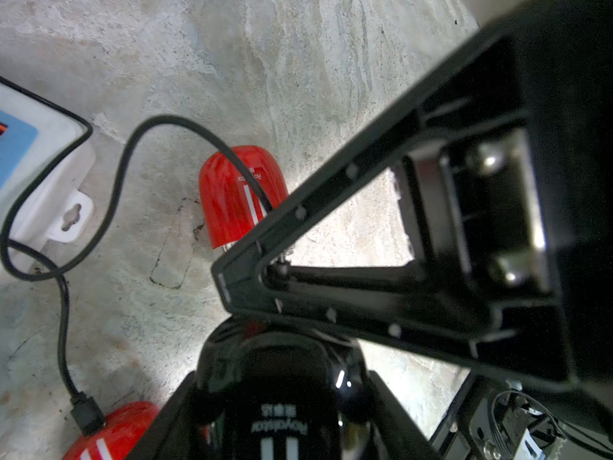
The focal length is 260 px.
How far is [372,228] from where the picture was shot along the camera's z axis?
0.234 m

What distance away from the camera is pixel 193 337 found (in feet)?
0.504

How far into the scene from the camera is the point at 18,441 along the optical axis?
110 mm

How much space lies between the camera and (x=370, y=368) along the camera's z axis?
0.210 meters

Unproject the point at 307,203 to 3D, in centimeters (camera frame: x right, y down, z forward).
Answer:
(0.0, -0.7, 7.3)

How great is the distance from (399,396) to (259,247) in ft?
0.680

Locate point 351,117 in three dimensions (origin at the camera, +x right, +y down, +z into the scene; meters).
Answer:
(0.041, -0.097, 0.244)

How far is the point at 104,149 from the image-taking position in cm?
14.6

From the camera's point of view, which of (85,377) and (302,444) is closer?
(302,444)

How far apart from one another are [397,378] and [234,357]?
0.642 ft

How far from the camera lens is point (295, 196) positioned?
2.89 inches

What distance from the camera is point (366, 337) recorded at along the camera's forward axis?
75mm

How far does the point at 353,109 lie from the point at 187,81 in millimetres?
145

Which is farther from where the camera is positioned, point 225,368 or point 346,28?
point 346,28

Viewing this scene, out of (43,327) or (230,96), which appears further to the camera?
(230,96)

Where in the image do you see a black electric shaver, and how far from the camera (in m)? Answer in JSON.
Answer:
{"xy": [278, 390], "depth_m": 0.066}

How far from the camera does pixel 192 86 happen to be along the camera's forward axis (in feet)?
0.584

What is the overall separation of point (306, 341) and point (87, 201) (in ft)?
0.460
